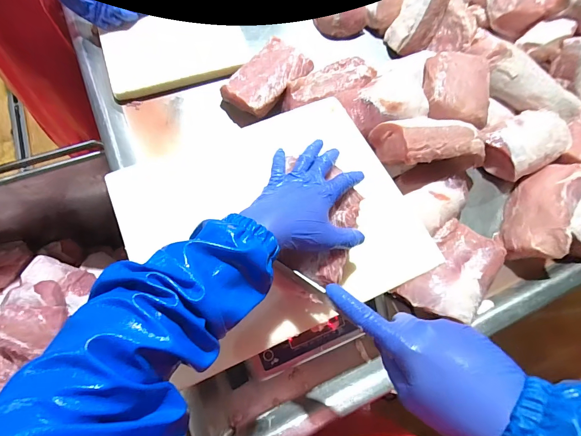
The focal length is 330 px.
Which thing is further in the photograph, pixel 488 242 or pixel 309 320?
pixel 488 242

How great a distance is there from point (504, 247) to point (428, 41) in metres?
0.47

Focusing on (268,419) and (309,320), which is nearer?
(309,320)

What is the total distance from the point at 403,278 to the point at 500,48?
525 millimetres

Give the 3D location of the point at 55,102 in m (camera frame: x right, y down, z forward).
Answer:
(-0.649, -0.320, 0.887)

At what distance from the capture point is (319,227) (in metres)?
0.35

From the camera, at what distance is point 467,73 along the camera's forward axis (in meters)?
0.63

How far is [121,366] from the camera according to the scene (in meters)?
0.21

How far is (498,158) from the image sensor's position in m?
0.64

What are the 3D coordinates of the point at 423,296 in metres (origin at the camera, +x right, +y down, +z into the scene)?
(0.203, 0.121, 0.521)

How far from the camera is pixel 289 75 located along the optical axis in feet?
2.19

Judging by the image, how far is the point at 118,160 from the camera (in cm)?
59.9

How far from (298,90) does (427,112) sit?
243mm

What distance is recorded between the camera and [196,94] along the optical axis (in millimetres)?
696

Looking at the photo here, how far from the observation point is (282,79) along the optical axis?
2.168 feet

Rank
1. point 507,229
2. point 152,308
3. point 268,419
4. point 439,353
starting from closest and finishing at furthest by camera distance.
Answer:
point 152,308, point 439,353, point 268,419, point 507,229

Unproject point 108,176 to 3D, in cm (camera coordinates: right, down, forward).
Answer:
(-25.7, -5.8, 45.8)

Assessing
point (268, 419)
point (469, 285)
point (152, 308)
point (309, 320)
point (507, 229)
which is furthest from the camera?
point (507, 229)

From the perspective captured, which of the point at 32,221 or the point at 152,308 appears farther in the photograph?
the point at 32,221

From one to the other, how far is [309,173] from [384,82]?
1.130 ft

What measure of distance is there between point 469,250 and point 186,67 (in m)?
0.65

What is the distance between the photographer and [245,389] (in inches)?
19.21

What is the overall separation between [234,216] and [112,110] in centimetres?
49.9
